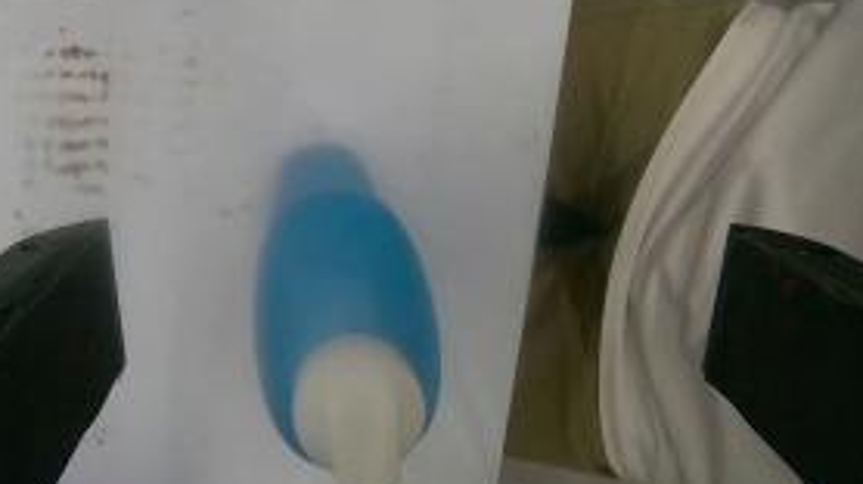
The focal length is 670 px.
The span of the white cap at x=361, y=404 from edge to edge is 3.4 centimetres.
